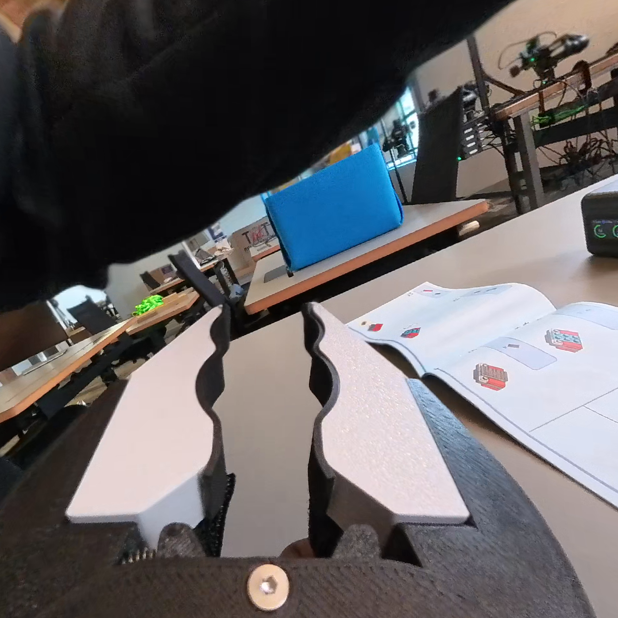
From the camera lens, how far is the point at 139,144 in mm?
170

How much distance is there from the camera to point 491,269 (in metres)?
0.460

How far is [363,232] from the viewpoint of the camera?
1.238m

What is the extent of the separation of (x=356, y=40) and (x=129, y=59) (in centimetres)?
10.6

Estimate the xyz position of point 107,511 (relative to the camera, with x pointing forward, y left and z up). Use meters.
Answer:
(0.056, 0.036, -0.036)

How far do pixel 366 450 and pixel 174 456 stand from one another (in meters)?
0.040

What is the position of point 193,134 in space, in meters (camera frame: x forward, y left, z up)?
(0.168, 0.055, 0.079)

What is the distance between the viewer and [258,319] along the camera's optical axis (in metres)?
1.487

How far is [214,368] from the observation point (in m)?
0.102

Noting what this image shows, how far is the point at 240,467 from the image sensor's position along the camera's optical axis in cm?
27.2

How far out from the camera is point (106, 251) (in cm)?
21.1

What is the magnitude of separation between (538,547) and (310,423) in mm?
243

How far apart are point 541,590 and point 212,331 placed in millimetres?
95

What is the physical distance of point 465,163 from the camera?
4.220 m

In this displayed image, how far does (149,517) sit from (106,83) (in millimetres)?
195

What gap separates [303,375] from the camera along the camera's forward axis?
38.3cm

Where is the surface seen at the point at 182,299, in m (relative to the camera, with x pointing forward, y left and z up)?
(2.884, 1.071, 0.059)

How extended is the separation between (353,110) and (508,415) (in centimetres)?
18.7
